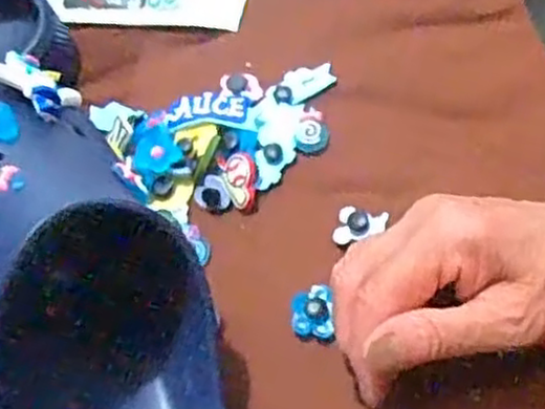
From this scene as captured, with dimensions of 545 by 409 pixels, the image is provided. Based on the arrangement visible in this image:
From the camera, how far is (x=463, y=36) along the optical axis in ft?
1.367

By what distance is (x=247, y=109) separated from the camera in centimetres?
41.5

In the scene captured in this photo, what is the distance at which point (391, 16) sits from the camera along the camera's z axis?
0.444 metres

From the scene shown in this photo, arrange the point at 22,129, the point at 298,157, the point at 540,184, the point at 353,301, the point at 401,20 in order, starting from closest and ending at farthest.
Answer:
the point at 353,301 → the point at 22,129 → the point at 540,184 → the point at 298,157 → the point at 401,20

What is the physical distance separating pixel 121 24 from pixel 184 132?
0.371 feet

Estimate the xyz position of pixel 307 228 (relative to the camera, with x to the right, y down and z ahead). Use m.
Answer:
(0.018, 0.012, 0.381)

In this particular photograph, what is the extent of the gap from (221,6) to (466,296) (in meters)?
0.267

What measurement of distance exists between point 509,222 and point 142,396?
164mm

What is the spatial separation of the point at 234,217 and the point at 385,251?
117 mm

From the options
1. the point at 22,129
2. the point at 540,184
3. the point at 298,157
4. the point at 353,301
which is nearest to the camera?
the point at 353,301

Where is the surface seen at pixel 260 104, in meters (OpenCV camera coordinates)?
(-0.007, -0.056, 0.418)

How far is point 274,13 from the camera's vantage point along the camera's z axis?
18.17 inches

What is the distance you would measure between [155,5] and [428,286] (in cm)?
28.9

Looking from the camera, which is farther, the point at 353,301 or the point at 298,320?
the point at 298,320

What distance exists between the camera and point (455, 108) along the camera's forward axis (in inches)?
15.44

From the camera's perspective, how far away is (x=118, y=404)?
0.312 m

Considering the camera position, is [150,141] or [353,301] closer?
[353,301]

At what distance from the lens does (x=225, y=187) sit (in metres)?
0.390

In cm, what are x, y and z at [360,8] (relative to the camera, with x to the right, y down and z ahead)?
(5.4, -12.0, 45.4)

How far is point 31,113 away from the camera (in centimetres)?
33.9

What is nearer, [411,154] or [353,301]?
[353,301]

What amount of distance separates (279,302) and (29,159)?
13.2 centimetres

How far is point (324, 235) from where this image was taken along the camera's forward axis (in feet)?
1.236
